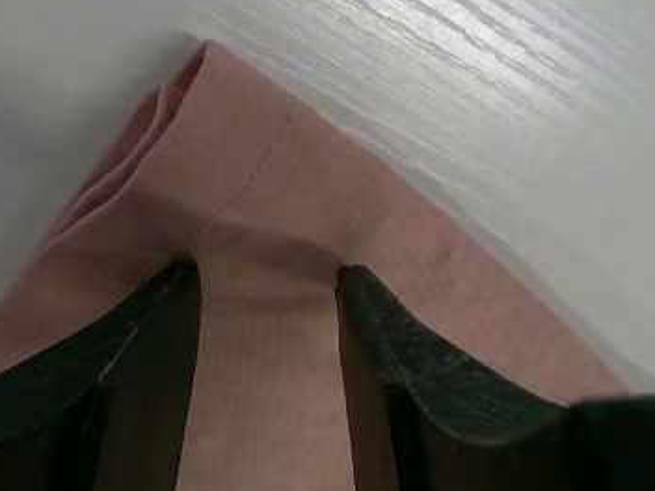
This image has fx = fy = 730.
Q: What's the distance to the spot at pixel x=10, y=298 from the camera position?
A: 13.6 cm.
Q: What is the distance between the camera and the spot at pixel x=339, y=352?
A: 15.3 cm.
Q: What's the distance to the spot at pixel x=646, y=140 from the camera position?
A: 17.5 cm.
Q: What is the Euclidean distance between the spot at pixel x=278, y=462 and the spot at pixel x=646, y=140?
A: 11.5 cm.
